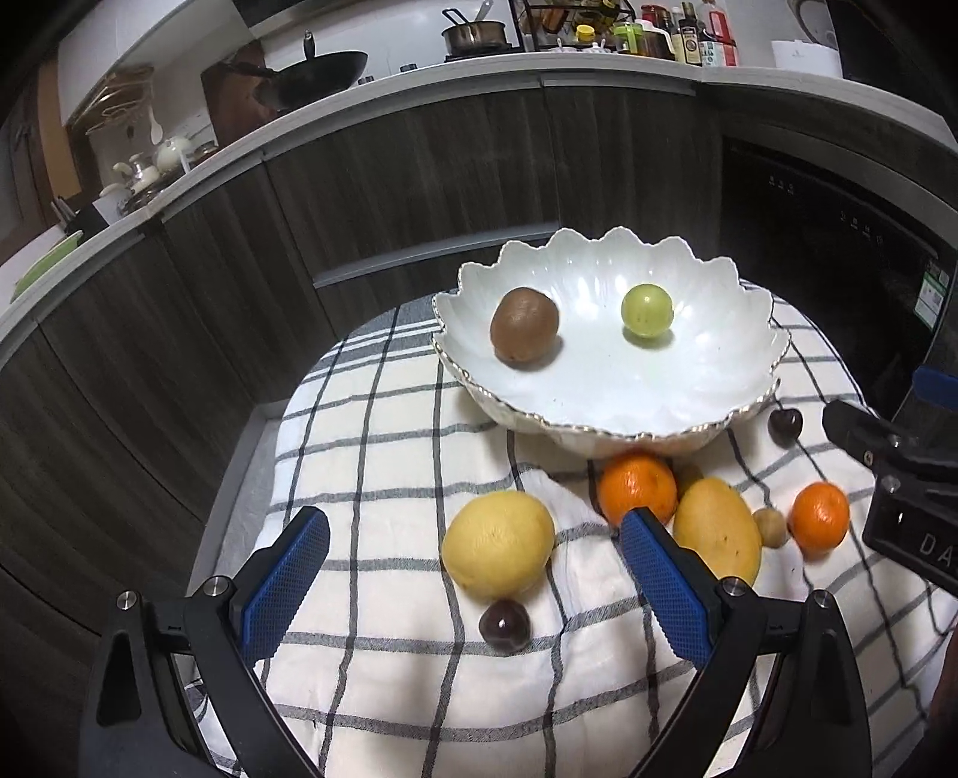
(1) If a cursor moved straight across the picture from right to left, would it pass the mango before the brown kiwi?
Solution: yes
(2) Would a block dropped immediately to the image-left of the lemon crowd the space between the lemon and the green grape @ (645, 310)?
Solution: no
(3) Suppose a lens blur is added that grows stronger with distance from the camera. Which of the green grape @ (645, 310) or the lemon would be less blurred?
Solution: the lemon
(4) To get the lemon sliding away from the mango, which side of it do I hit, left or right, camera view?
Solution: right
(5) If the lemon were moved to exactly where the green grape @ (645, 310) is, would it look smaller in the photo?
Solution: yes
